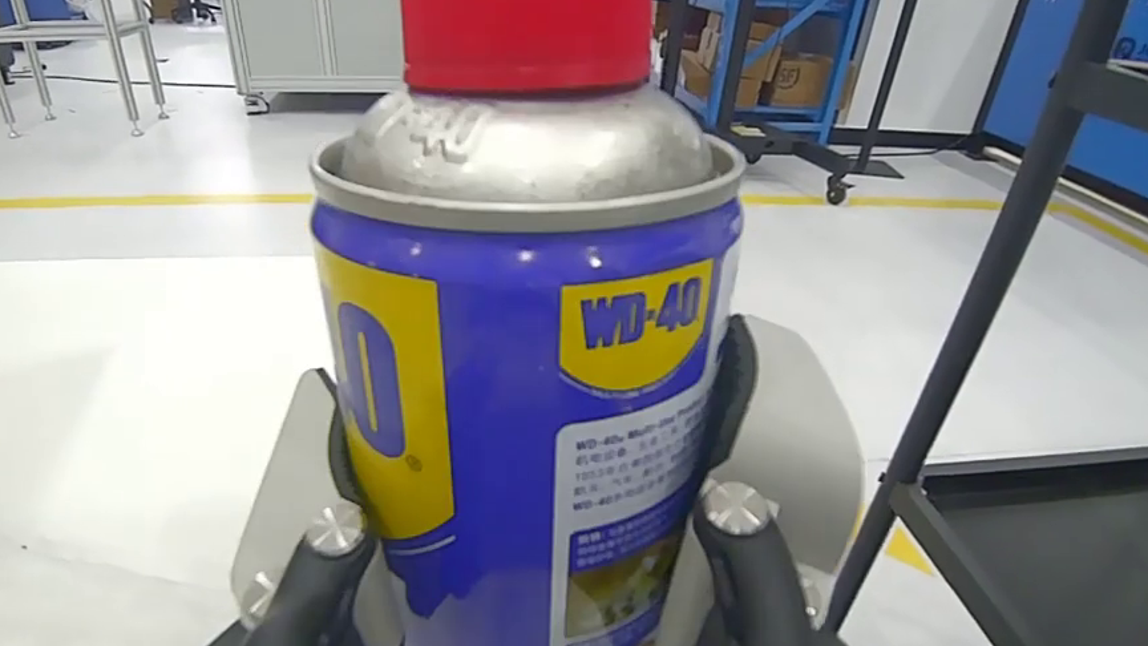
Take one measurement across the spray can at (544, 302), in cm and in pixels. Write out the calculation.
Physical size ≈ 5.4 cm
Opposite edges: (324, 302), (728, 302)
Size in the image = 728 - 324 = 404 px
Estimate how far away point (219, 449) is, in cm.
27.2
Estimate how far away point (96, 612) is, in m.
0.208
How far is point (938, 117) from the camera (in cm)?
277.9
